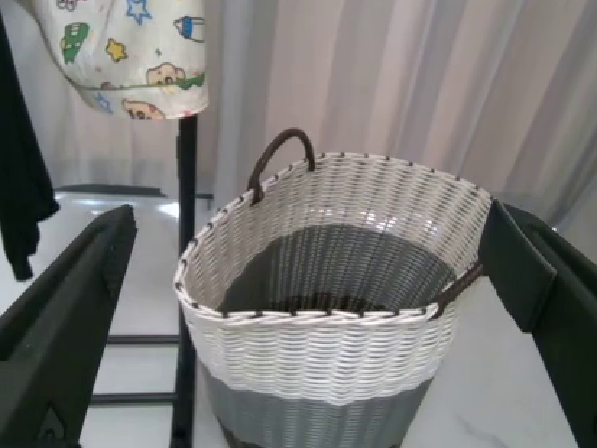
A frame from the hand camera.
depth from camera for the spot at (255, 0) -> Approximately 116.8 cm
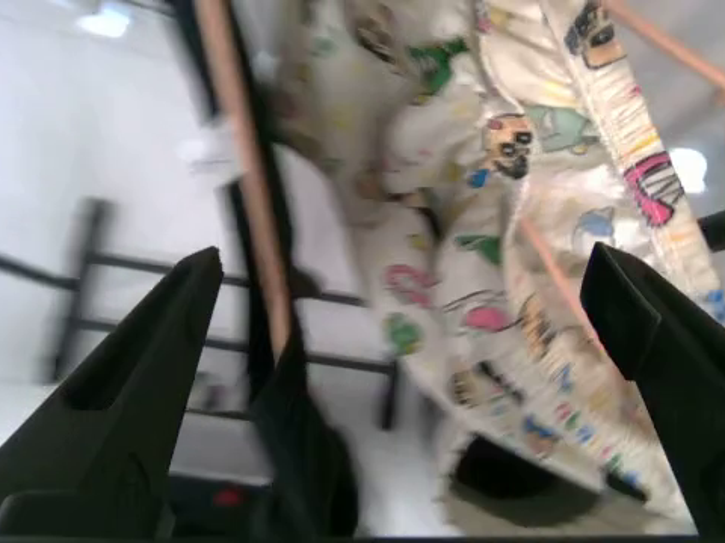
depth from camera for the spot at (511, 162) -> Approximately 23.5 cm
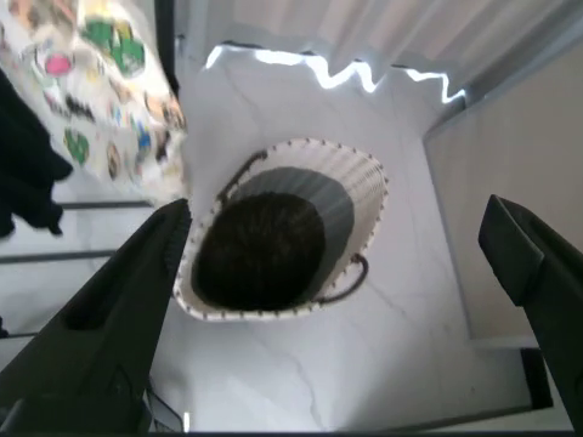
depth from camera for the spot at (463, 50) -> Approximately 152.3 cm
